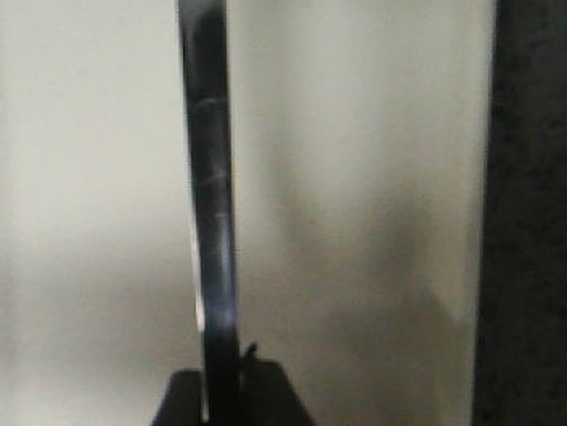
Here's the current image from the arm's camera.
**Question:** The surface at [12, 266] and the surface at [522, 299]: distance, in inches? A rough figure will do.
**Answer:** Approx. 4 inches

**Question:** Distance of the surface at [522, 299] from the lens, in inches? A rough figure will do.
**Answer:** Approx. 5 inches

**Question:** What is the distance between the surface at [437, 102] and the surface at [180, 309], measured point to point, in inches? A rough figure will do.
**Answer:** Approx. 2 inches

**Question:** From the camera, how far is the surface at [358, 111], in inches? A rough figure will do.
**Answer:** Approx. 5 inches

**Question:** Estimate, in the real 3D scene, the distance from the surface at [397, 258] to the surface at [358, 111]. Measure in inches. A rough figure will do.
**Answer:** Approx. 1 inch

